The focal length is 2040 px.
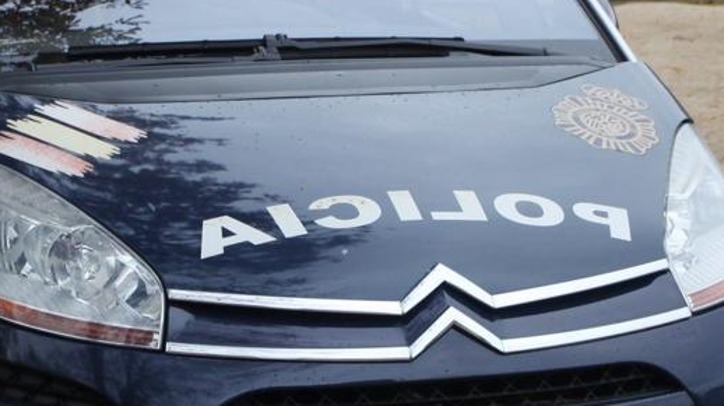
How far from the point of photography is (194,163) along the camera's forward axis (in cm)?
370

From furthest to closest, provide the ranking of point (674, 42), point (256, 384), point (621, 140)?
1. point (674, 42)
2. point (621, 140)
3. point (256, 384)

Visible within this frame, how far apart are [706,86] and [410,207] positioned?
12.1m

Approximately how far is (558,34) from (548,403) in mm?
1327

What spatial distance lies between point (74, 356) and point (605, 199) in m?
1.04

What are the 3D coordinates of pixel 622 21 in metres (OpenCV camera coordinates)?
(2.81, -1.96, 22.26)

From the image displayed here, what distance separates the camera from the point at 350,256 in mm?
3474

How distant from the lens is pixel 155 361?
3322 mm

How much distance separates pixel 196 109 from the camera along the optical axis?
3885mm

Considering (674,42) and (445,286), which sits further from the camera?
(674,42)

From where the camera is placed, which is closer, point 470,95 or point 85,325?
point 85,325

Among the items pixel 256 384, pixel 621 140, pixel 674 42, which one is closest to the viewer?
pixel 256 384

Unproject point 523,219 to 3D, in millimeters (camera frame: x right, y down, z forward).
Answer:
(285, 29, 3629)

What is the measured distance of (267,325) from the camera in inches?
132

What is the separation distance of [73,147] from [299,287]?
1.86ft

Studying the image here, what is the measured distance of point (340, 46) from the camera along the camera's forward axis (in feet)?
14.2

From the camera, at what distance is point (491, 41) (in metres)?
4.48

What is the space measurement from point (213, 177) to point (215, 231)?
0.18 m

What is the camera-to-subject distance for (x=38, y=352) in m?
3.37

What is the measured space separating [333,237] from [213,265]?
0.72ft

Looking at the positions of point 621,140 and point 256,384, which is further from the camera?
point 621,140

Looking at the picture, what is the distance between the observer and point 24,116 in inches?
149

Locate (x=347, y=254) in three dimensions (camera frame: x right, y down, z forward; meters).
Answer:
(-0.03, 0.09, 3.48)
